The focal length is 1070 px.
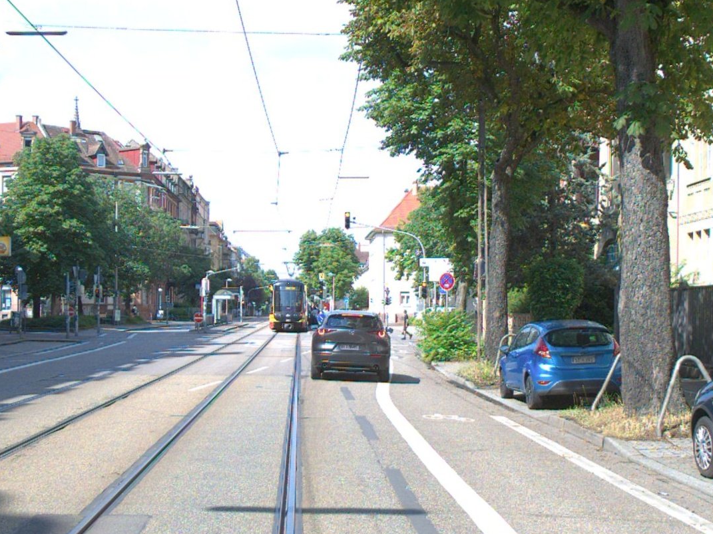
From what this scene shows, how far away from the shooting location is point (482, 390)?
22959mm

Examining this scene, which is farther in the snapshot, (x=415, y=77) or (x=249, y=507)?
(x=415, y=77)

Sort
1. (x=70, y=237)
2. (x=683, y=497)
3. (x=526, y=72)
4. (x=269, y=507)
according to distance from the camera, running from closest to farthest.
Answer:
1. (x=269, y=507)
2. (x=683, y=497)
3. (x=526, y=72)
4. (x=70, y=237)

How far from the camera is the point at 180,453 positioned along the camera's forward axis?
11.4m

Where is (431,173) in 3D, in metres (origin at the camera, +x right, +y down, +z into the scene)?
(2.38, -2.85, 34.68)

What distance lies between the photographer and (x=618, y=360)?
1651 cm

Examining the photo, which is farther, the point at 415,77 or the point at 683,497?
the point at 415,77

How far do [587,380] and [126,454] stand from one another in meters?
9.36

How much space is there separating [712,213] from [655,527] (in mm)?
33076

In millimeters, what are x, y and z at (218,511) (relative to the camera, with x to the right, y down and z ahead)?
(-1047, 1775, 8079)

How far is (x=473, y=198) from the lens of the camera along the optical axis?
34297mm

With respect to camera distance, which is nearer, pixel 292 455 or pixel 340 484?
pixel 340 484

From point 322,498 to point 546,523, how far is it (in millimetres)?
1872

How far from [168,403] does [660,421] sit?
7.94 m

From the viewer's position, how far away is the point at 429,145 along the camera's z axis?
3724cm

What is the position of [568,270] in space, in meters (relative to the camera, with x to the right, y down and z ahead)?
(7.33, 0.13, 37.54)

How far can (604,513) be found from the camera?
28.8 ft

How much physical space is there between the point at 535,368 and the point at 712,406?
7786 millimetres

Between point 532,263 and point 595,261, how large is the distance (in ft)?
18.0

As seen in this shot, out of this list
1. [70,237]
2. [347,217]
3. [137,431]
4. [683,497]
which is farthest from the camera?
[70,237]

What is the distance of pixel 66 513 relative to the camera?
26.1 ft

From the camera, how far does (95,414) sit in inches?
610

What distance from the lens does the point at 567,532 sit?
301 inches
